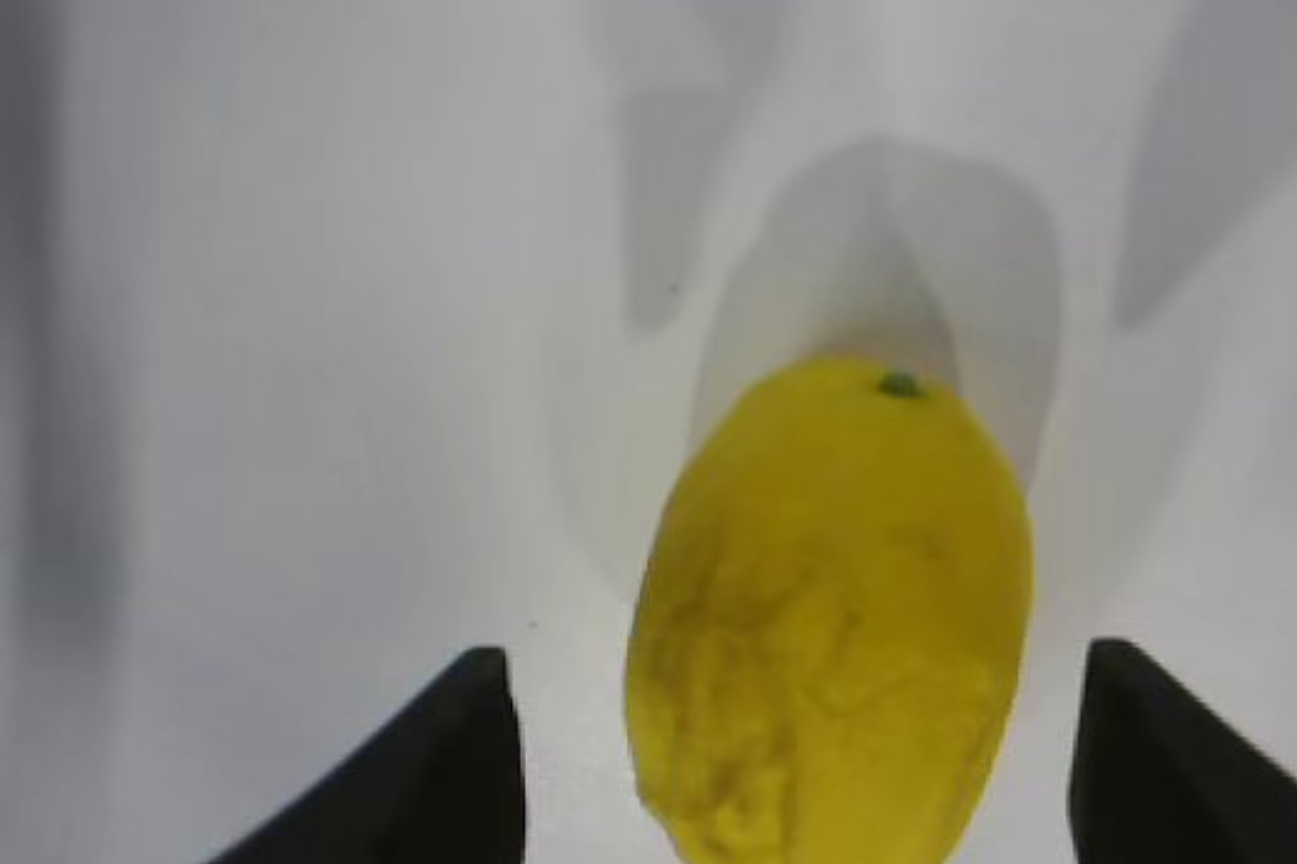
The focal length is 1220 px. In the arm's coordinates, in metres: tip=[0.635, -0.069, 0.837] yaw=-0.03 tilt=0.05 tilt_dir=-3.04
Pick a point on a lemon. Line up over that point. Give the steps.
Lemon: at (837, 646)
Going straight down, the gripper lands at: (792, 683)
Gap right in the image ≈ 0.004 m
Gap up in the image ≈ 0.005 m
Image right, in the arm's axes = (cos(yaw), sin(yaw)) = (cos(-0.03), sin(-0.03)) = (1.000, -0.030)
Image up, in the arm's axes = (-sin(yaw), cos(yaw)) = (0.030, 1.000)
Move = gap right × image right + gap up × image up = 0.004 × (1.000, -0.030) + 0.005 × (0.030, 1.000) = (0.004, 0.005) m
Goal = tip + move = (0.635, -0.069) + (0.004, 0.005) = (0.639, -0.064) m
Length of the move = √(0.004² + 0.005²) = 0.006 m
Already lined up (within 0.02 m)? 0.006 < 0.02, so yes
